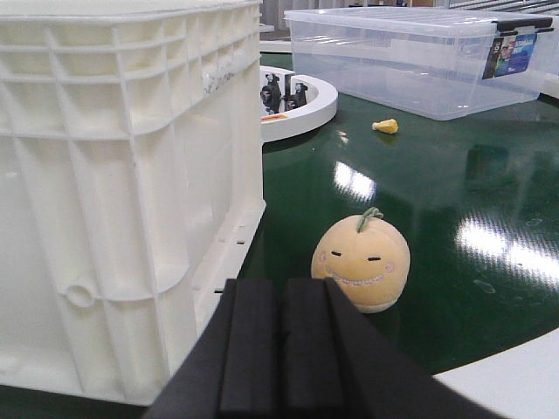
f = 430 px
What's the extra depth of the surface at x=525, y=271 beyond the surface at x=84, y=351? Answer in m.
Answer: That's about 0.150 m.
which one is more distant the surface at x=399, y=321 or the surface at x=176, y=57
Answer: The surface at x=399, y=321 sits farther back.
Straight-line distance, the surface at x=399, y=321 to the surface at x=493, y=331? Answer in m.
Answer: They're about 0.070 m apart.
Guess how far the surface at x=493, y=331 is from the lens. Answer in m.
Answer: Estimated at 0.336 m.
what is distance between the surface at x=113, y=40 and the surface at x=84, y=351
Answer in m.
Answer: Looks like 0.176 m.
